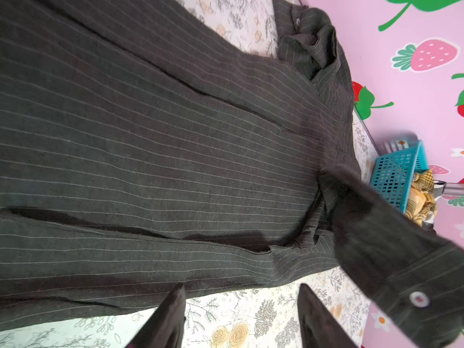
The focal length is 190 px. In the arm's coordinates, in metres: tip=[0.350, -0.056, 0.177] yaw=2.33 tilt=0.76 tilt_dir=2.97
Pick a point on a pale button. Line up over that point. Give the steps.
Pale button: at (419, 299)
Spot straight below the gripper: (156, 225)
Offset right in the picture ≈ 0.192 m
Offset up in the picture ≈ -0.059 m
Picture right, in the arm's axes = (cos(yaw), sin(yaw)) = (cos(2.33), sin(2.33)) = (-0.688, 0.725)
Picture up, in the arm's axes = (-sin(yaw), cos(yaw)) = (-0.725, -0.688)
Move = offset right × picture right + offset up × picture up = 0.192 × (-0.688, 0.725) + (-0.059) × (-0.725, -0.688) = (-0.089, 0.180) m
Goal = tip + move = (0.350, -0.056) + (-0.089, 0.180) = (0.261, 0.124) m
Distance to move = √((-0.089)² + 0.180²) = 0.201 m
Lined up before moving (within 0.02 m)? 0.201 ≥ 0.02, so no
